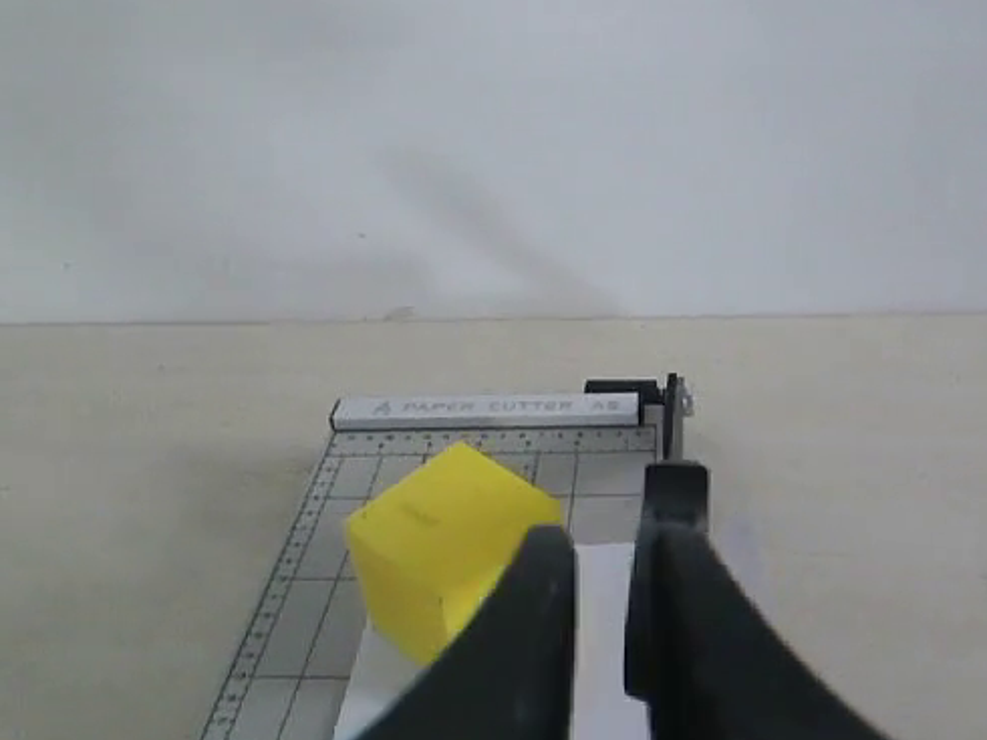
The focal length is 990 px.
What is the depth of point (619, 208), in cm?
61.7
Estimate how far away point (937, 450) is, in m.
0.535
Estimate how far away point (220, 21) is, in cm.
57.0
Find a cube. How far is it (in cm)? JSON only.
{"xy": [434, 543], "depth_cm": 37.5}
